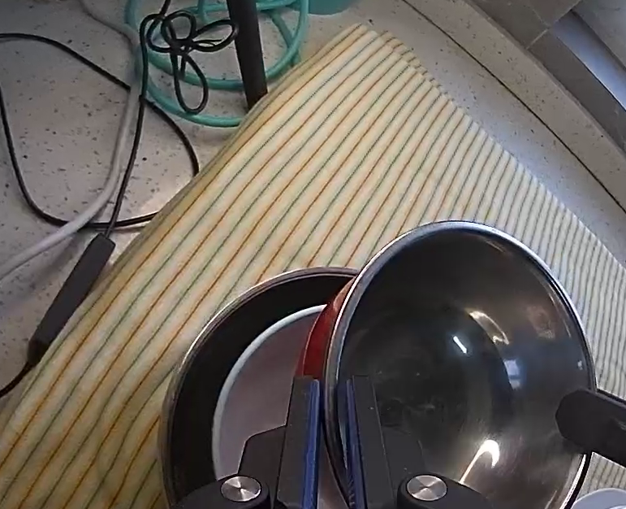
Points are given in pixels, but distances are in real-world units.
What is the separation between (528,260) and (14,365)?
0.798ft

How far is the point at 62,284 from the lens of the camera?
0.24 metres

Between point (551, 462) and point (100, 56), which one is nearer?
point (551, 462)

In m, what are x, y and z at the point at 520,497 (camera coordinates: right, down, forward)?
(0.075, 0.088, 0.154)

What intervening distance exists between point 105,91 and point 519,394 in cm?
29.8

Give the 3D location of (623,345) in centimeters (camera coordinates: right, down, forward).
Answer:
(27.8, 8.2, 38.0)

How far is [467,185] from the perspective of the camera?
36.1 centimetres

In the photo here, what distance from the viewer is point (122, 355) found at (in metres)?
0.22

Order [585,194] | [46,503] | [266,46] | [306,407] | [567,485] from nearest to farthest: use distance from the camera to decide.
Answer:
[306,407] < [567,485] < [46,503] < [266,46] < [585,194]

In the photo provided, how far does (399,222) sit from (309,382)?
21.5cm

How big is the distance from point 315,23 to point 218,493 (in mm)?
413

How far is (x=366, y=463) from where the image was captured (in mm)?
84

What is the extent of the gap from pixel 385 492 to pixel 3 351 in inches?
8.89

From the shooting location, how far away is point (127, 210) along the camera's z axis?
0.28 meters

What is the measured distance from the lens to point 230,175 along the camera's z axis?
273mm

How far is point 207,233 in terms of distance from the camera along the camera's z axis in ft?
0.85

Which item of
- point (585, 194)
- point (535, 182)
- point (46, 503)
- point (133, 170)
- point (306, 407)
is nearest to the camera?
point (306, 407)

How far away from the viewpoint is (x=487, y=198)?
1.197 ft

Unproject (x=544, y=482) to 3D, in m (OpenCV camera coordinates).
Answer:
(0.083, 0.082, 0.152)

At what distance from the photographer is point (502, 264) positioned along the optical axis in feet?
0.55

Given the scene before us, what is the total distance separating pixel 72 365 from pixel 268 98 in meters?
0.20

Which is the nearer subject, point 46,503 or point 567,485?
point 567,485
